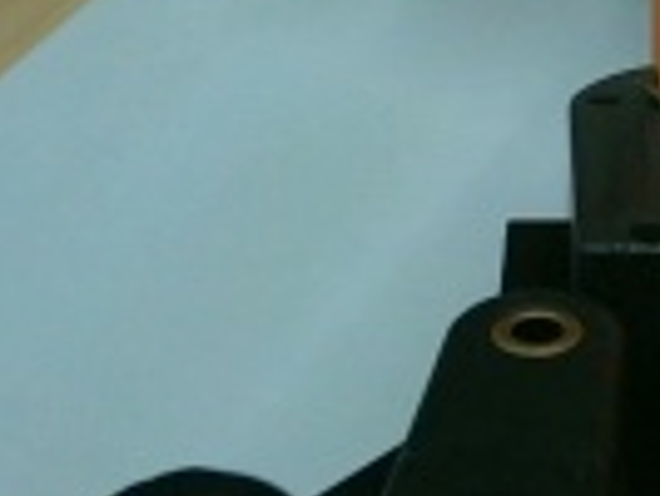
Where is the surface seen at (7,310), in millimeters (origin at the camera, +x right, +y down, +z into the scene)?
(-90, 16, 342)

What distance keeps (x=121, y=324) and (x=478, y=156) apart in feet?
0.361

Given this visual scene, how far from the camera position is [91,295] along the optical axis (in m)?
0.334

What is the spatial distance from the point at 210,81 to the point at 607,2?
0.438ft

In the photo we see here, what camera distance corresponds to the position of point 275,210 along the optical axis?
12.90 inches

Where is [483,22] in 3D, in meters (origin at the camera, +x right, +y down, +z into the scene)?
(0.049, -0.073, 0.342)

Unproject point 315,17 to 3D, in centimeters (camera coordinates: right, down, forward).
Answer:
(-0.4, -7.8, 37.0)

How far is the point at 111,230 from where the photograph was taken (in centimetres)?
34.6

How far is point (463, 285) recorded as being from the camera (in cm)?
28.9

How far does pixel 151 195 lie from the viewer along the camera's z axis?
1.144 feet

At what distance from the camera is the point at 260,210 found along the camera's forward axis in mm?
330

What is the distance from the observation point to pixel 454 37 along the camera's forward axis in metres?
0.343

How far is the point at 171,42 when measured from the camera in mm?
389

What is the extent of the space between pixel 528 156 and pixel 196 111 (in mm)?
115

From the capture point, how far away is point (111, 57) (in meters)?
0.395
